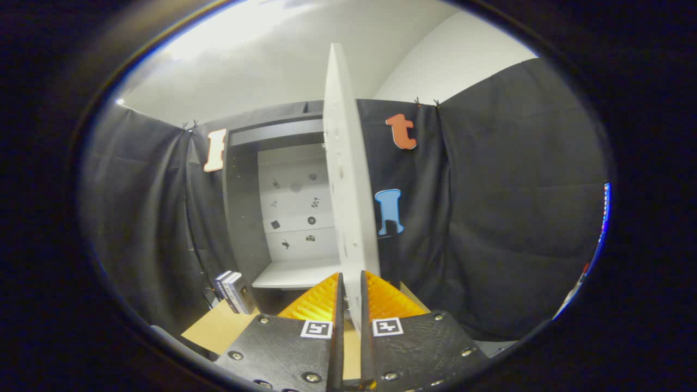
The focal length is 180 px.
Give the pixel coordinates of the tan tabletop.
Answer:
(218,329)

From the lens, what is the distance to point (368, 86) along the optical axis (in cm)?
207.8

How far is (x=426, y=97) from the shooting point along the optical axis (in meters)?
1.213

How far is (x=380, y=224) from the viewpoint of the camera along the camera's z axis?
1.024 meters

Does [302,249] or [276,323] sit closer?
[276,323]

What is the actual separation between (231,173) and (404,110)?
3.751ft

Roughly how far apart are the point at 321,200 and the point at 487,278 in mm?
1095

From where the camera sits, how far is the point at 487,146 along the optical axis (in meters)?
0.750

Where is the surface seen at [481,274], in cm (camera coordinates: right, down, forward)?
(79.3, 50.5, 79.6)

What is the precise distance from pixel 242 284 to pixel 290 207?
533 millimetres

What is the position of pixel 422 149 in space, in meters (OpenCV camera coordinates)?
(0.469, -0.410, 1.076)

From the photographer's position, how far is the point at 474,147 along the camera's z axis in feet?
2.810

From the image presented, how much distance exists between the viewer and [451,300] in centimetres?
102.1

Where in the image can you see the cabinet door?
(346,179)

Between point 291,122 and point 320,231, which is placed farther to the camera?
point 320,231

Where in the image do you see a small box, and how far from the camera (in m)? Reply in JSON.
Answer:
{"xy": [235, 291], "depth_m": 0.598}

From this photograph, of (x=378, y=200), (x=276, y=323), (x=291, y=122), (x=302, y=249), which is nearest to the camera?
(x=276, y=323)

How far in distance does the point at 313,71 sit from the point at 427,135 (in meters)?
1.686

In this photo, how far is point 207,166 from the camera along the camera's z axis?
810 mm

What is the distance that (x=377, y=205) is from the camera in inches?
40.06
